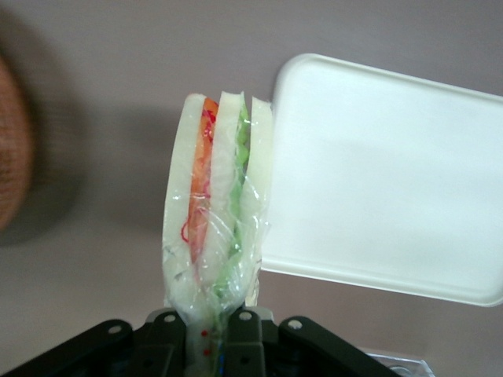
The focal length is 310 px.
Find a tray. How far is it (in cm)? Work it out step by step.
Position in the image: (385, 173)
Opposite edges: (373, 287), (408, 76)
Apparent size = sqrt((408 - 373)**2 + (287 - 76)**2) = 214 px
Real size ~ 26.8 cm
Depth = focal length * real size / apparent size = 310 * 26.8 / 214 = 38.8 cm
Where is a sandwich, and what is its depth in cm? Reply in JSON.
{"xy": [216, 204], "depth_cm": 12.9}
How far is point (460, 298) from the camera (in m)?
0.421
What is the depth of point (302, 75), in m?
0.329
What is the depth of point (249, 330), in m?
0.107
